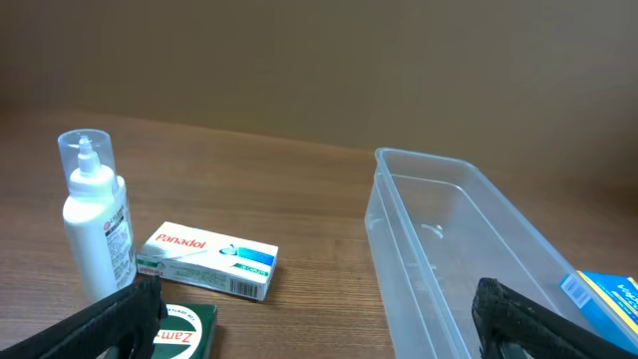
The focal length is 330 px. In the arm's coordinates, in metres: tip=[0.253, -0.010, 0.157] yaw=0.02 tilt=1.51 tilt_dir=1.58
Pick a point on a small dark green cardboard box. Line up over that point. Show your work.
Small dark green cardboard box: at (183, 334)
Where the gripper would land: below the image
Offset right in the image ≈ -0.069 m
Offset up in the image ≈ 0.076 m
Image right, in the arm's axes = (cos(yaw), sin(yaw)) = (cos(0.02), sin(0.02)) = (1.000, 0.020)
Image up, in the arm's axes = (-sin(yaw), cos(yaw)) = (-0.020, 1.000)
Move = offset right × image right + offset up × image up = -0.069 × (1.000, 0.020) + 0.076 × (-0.020, 1.000) = (-0.071, 0.075) m
Goal = tip + move = (0.253, -0.010) + (-0.071, 0.075) = (0.182, 0.065) m
Length of the move = √((-0.071)² + 0.075²) = 0.103 m
Already lined up (within 0.02 m)? 0.103 ≥ 0.02, so no
